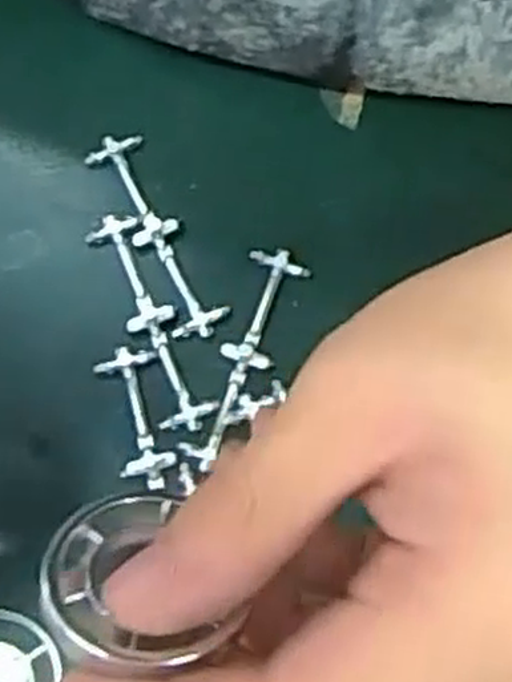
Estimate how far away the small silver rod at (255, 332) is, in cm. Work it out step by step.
Edges: (286, 248), (250, 366)
Actual size ≈ 3.8 cm
Size in the image = sqrt((286 - 250)^2 + (366 - 248)^2) = 123 px
Focal length ≈ 1000 px
Distance = focal length * actual size / size in the image = 1000 * 3.8 / 123 = 30.9 cm
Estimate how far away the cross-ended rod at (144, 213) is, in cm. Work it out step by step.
Edges: (105, 135), (151, 243)
Actual size ≈ 3.7 cm
Size in the image = sqrt((151 - 105)^2 + (243 - 135)^2) = 117 px
Distance = focal length * actual size / size in the image = 1000 * 3.7 / 117 = 31.6 cm
